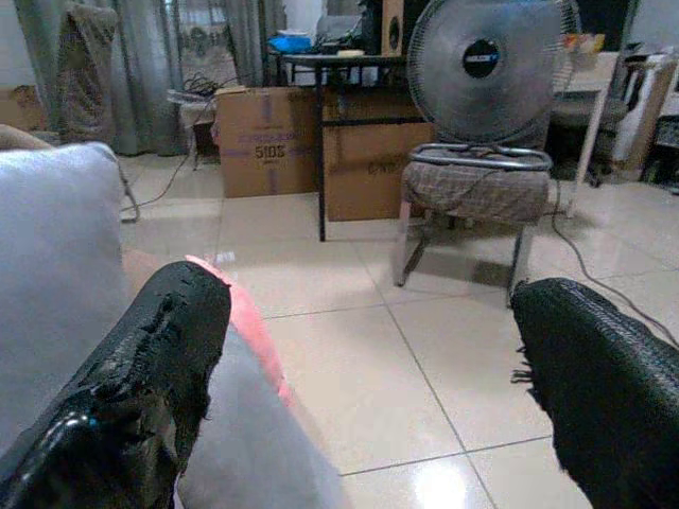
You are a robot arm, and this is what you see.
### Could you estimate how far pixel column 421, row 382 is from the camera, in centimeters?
102.5 cm

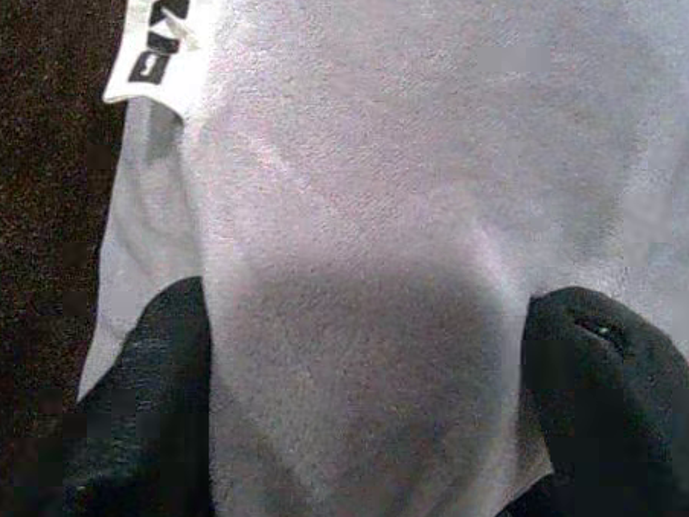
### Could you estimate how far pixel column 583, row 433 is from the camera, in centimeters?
7.8 cm

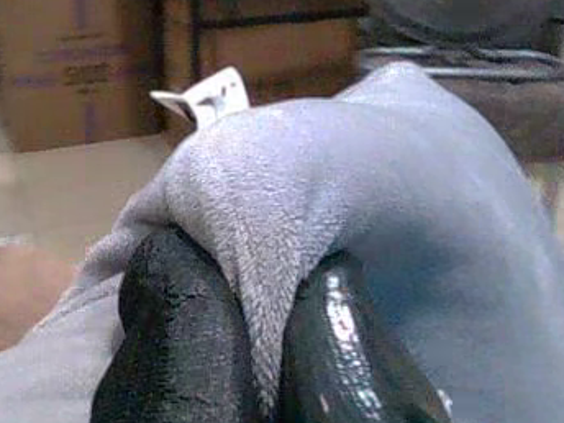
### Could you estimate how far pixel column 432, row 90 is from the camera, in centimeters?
17.6 cm

